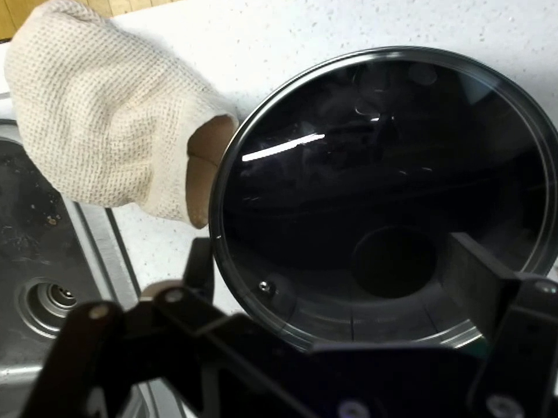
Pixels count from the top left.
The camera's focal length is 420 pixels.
Question: how far the spot at pixel (88, 108) from the spot at pixel (339, 180)
[1] 21.9 centimetres
[2] 70.9 centimetres
[3] 32.4 centimetres
[4] 47.9 centimetres
Answer: 1

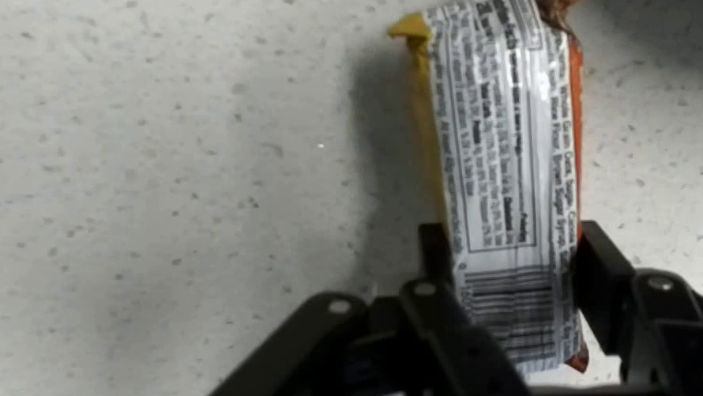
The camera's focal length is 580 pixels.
Question: how far the spot at pixel (161, 196) from the spot at pixel (284, 19)
[1] 7.2 centimetres
[2] 30.7 centimetres
[3] 63.3 centimetres
[4] 14.9 centimetres
Answer: 1

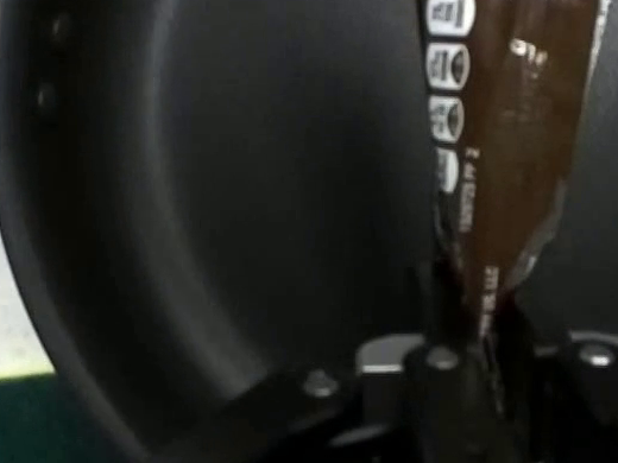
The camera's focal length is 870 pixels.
Question: how far the brown wrapped bar at (521, 71) from the black frying pan at (282, 167)
[1] 14.4 centimetres
[2] 7.0 centimetres
Answer: 1

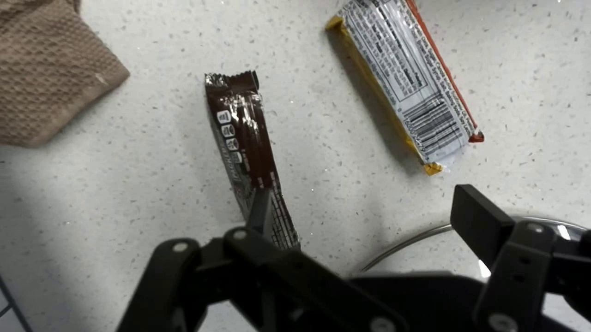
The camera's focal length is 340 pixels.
Question: how far the spot at pixel (535, 45) from the counter at (161, 185)
[1] 26.4 centimetres
[2] 8.6 centimetres
[3] 15.1 centimetres
Answer: 1

